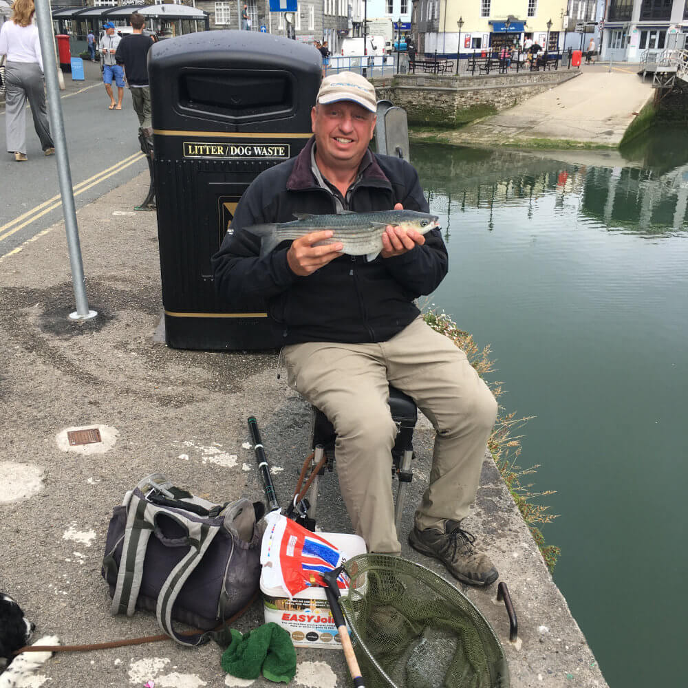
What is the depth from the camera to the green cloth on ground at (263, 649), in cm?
243.2
